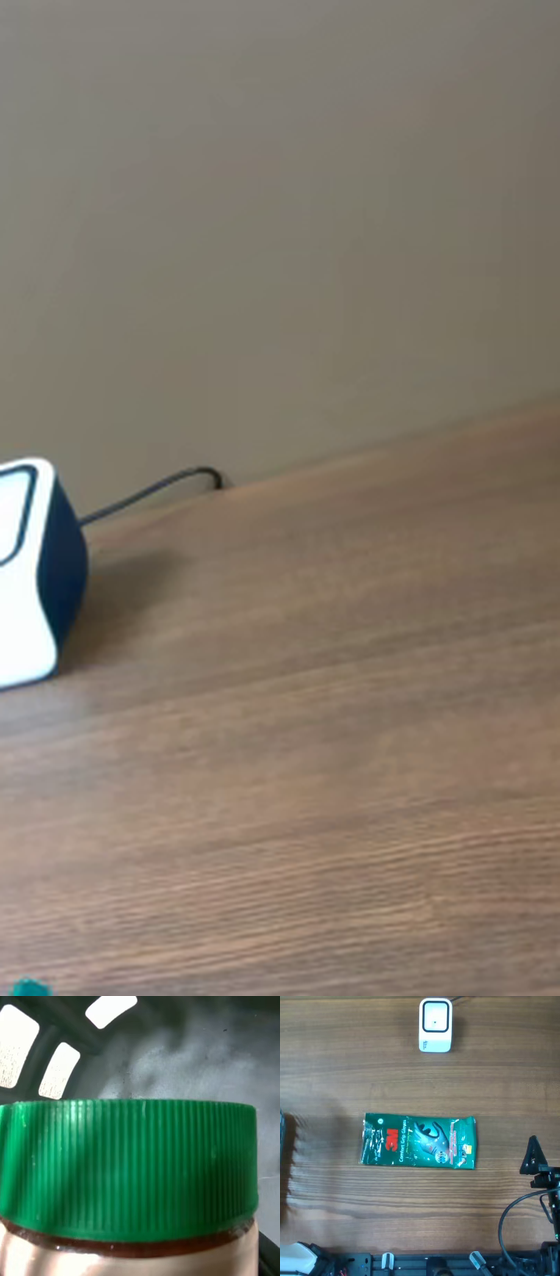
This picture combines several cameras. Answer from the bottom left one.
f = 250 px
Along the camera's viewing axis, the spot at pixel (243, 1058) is 10 centimetres out.
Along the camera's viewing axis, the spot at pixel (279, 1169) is 10 centimetres out.
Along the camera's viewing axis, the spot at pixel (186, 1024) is 10 centimetres out.
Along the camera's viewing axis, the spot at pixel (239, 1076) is 10 centimetres out.
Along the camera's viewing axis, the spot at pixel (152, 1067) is 11 centimetres out.
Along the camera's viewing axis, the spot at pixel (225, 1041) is 10 centimetres out.
